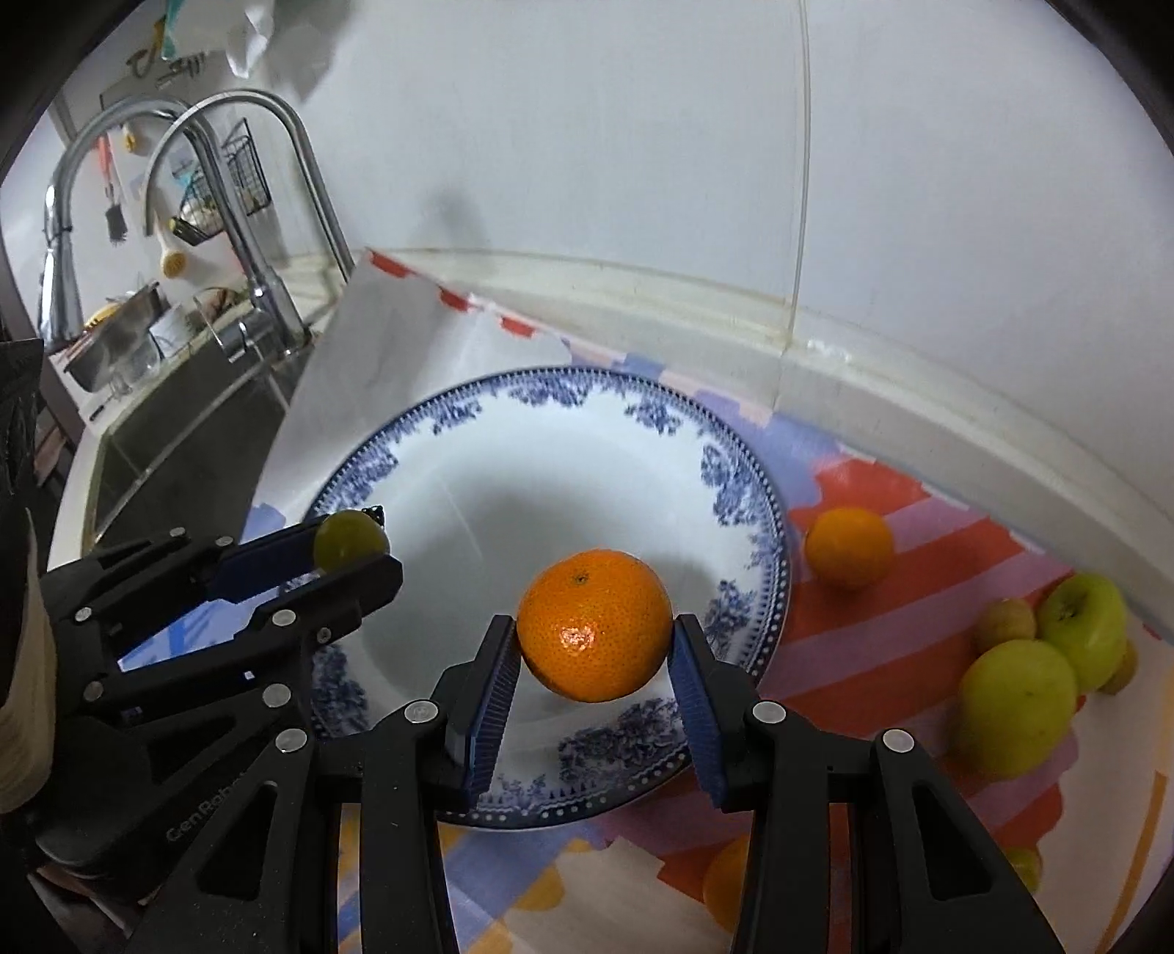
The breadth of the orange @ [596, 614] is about forty millimetres.
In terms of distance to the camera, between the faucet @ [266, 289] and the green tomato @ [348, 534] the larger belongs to the faucet.
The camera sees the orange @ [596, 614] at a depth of one hundred seven millimetres.
